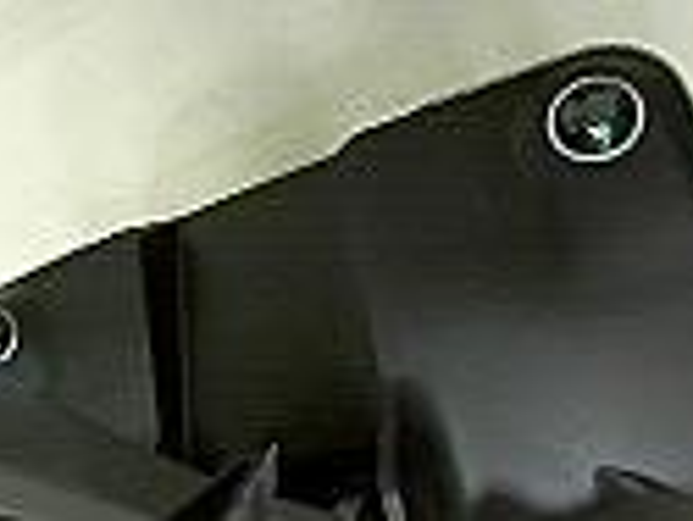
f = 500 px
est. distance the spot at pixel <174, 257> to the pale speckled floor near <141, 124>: 40.9 centimeters
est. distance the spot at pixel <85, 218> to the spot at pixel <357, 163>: 62.4 centimeters
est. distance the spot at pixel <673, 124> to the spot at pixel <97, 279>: 45.2 centimeters
